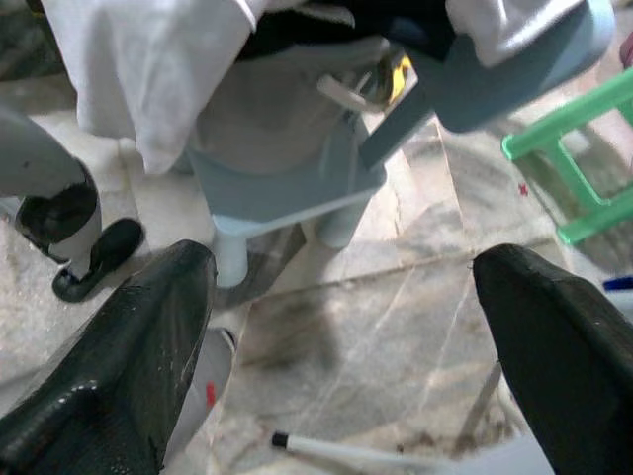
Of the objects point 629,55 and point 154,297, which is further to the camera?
point 629,55

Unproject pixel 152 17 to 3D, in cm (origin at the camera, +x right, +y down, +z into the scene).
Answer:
(-9.5, -12.8, 23.7)

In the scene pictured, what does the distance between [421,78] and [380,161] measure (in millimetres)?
209

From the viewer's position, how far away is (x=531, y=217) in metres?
1.015

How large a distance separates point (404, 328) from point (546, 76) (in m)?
0.621

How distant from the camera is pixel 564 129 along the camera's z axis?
913 mm

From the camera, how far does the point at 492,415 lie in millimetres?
851

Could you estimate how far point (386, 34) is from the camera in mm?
310

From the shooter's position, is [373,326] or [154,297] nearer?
[154,297]

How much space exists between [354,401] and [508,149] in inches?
29.15

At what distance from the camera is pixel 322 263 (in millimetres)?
856

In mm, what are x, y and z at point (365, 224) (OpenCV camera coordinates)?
(115, -22, 904)

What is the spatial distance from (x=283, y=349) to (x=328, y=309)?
12.3 cm

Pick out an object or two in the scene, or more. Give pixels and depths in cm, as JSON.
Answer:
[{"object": "thin white stick", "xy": [346, 453], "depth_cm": 70.3}]

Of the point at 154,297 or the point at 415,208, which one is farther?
the point at 415,208

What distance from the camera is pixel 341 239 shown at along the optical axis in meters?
0.843

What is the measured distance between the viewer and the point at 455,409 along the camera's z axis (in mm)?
835

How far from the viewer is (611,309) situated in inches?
2.63
